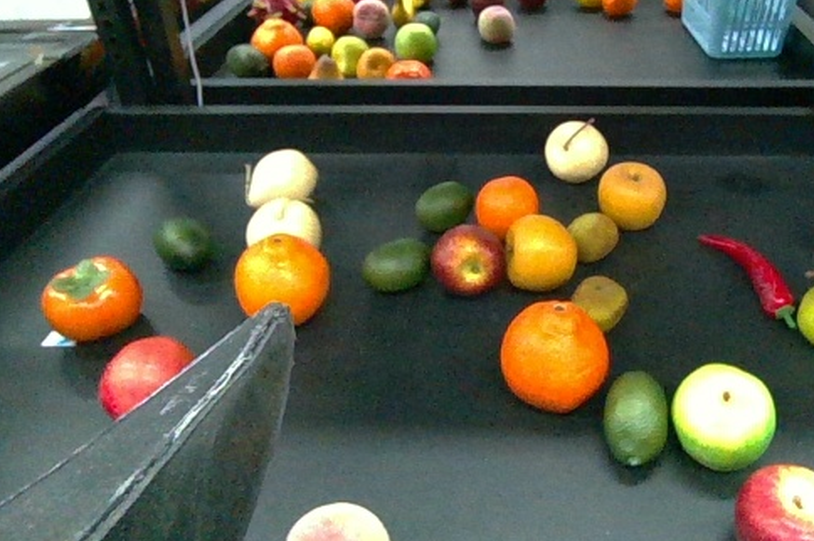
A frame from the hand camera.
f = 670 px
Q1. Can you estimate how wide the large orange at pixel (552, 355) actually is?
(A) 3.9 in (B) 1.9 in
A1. (A) 3.9 in

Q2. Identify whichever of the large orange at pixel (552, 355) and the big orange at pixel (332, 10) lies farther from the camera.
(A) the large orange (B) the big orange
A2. (B) the big orange

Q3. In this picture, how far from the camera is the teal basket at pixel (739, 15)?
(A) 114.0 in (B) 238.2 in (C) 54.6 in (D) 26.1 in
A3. (C) 54.6 in

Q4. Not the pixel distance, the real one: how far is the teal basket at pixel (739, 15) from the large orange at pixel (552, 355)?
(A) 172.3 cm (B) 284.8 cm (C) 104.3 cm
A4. (C) 104.3 cm

